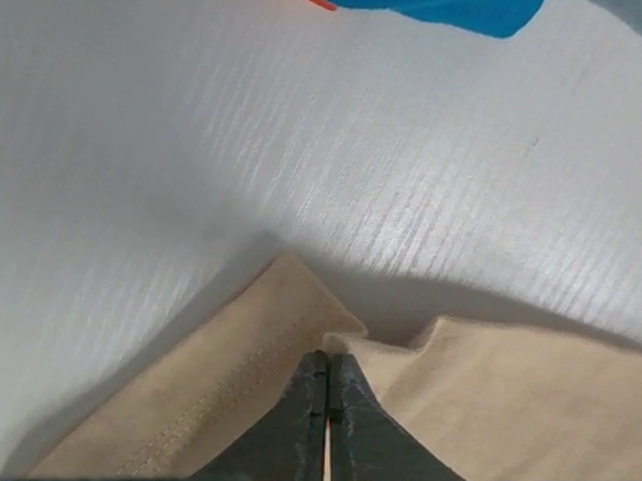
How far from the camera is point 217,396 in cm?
17.7

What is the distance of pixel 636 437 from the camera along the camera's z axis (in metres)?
0.210

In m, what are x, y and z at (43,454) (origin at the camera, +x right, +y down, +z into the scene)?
(-0.075, 0.058, 0.174)

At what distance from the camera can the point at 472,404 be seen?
193 mm

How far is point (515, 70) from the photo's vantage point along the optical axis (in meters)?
0.162

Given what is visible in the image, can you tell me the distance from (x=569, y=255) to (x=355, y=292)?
62 millimetres

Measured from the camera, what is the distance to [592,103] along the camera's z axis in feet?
0.552

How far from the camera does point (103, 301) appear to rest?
163 mm

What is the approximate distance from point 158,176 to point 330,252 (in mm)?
46

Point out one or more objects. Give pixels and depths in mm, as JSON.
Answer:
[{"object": "tan hem", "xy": [190, 410], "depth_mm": 177}]

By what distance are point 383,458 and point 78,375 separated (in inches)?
4.36

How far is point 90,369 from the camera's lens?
16.8 centimetres

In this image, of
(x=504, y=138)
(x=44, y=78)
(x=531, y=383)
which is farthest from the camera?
(x=531, y=383)

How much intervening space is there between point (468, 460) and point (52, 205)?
0.140 m

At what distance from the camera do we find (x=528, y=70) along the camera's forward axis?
0.162 metres

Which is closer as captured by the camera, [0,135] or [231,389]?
[0,135]

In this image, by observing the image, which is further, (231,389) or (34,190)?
(231,389)

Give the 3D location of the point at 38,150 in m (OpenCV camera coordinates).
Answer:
(-0.063, -0.020, 0.148)
